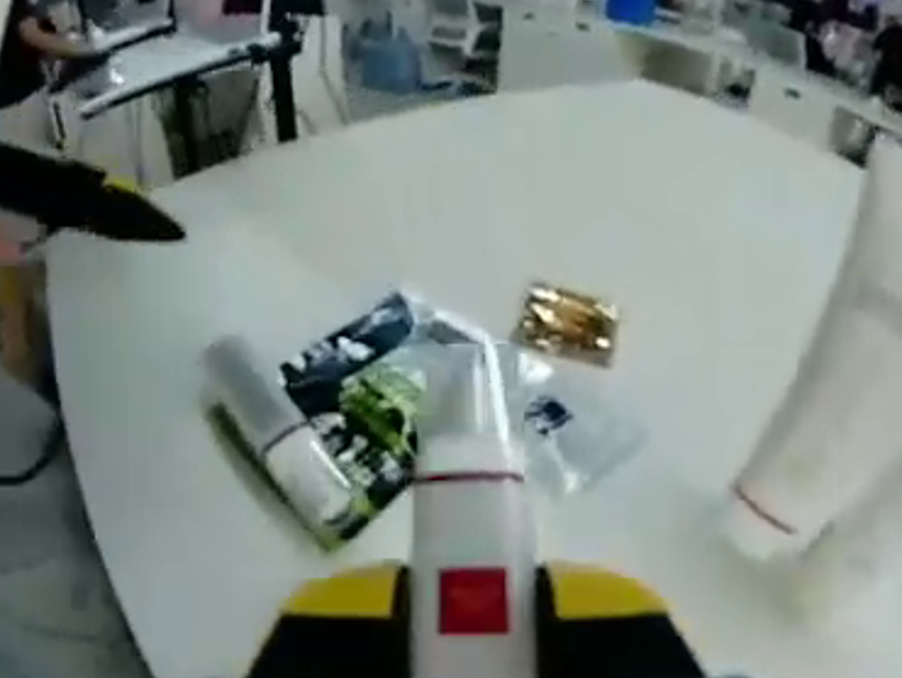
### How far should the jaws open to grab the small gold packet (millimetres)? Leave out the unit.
65

